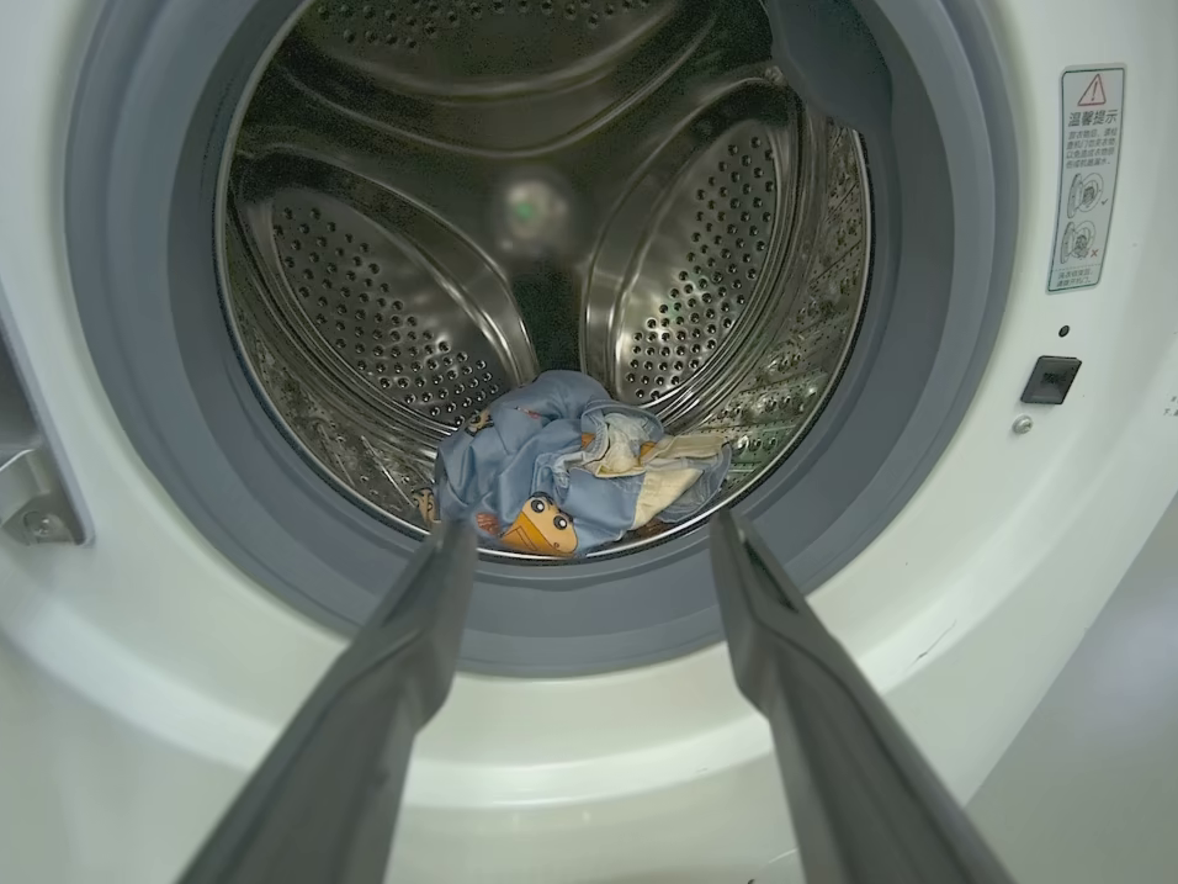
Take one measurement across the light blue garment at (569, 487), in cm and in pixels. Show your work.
True size ~ 10.5 cm
Edges: (537, 552), (612, 401)
Size in the image = sqrt((612 - 537)**2 + (552 - 401)**2) = 169 px
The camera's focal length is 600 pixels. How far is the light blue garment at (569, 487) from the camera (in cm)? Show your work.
Distance from the camera = focal length * true size / size in the image = 600 * 10.5 / 169 = 37.3 cm
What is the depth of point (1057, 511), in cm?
27.2
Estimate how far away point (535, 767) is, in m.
0.313
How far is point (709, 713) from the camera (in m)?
0.320
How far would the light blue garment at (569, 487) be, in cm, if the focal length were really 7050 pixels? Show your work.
Distance from the camera = focal length * true size / size in the image = 7050 * 10.5 / 169 = 438.0 cm
